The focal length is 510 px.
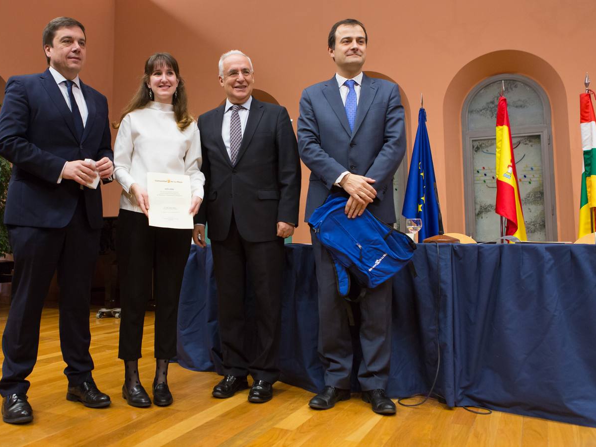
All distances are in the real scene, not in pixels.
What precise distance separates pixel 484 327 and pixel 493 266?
0.25 metres

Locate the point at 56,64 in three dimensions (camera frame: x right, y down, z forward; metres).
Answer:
(-0.96, -0.63, 2.01)

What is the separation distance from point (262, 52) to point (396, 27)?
1629mm

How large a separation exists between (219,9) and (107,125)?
484 cm

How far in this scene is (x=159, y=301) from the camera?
6.98 ft

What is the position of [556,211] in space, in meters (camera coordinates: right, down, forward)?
(2.66, -0.12, 5.24)

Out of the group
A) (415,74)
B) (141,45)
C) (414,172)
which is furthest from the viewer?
(141,45)

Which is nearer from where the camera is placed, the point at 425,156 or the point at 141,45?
the point at 425,156

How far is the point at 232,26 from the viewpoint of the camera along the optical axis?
6.36 metres

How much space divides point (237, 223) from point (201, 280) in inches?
30.8

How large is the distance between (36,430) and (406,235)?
1.55m

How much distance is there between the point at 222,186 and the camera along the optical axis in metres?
2.23

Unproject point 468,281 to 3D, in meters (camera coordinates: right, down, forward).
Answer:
(0.72, 0.24, 2.13)

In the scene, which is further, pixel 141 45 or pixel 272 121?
pixel 141 45

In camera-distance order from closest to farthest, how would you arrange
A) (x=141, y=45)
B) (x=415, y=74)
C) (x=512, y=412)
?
(x=512, y=412)
(x=415, y=74)
(x=141, y=45)

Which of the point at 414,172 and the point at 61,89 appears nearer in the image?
the point at 61,89

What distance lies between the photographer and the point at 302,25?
6.03m

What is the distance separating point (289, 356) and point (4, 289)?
17.1 feet

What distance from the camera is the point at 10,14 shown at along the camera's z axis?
18.6 feet

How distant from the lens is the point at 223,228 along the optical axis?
2198mm

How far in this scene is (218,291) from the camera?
2282 mm

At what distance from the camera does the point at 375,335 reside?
2.06 metres

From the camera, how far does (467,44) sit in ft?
17.3
